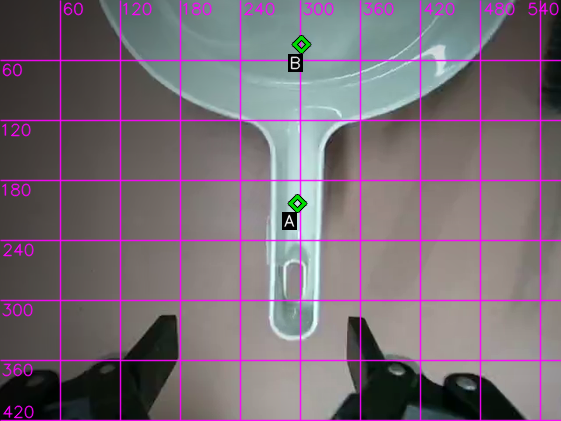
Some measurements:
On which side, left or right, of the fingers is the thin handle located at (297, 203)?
right
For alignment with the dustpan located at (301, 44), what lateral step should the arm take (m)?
right by 0.019 m
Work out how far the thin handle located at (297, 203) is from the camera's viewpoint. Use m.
~0.197 m
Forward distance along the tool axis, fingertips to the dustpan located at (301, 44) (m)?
~0.077 m
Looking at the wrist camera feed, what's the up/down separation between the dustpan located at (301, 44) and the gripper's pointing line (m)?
up by 0.150 m
